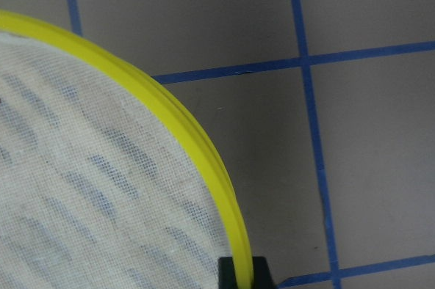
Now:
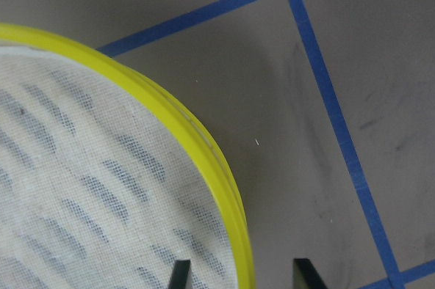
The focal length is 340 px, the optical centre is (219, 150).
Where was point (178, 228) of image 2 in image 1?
moved
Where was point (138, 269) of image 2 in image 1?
moved
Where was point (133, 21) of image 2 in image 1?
out of view
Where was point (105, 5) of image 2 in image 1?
out of view
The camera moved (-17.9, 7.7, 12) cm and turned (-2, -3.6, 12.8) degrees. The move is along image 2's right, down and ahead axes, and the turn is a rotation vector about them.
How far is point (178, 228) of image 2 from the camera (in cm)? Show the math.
In image 1: it moved, so can't triangulate
Depth ≈ 16.6 cm
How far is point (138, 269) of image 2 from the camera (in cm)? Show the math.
In image 1: it moved, so can't triangulate
Depth ≈ 16.8 cm
